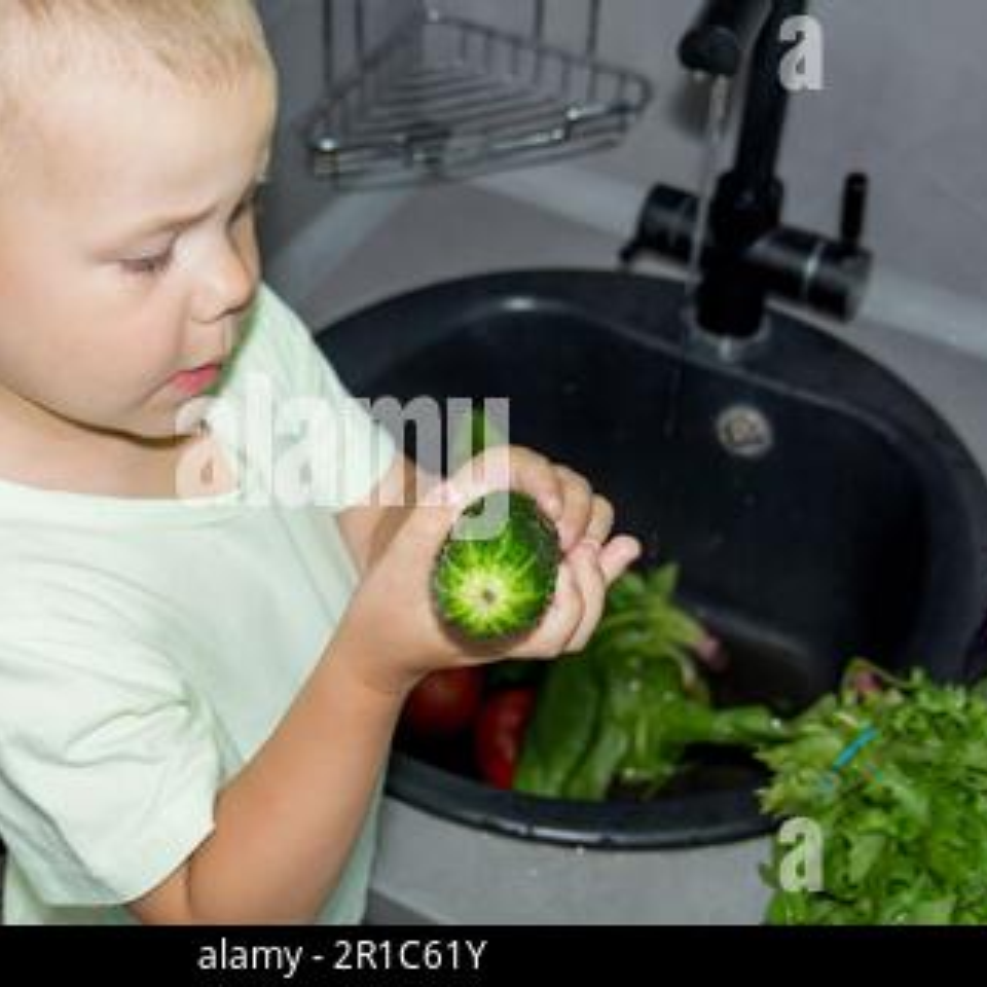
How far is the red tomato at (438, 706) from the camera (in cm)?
141.1
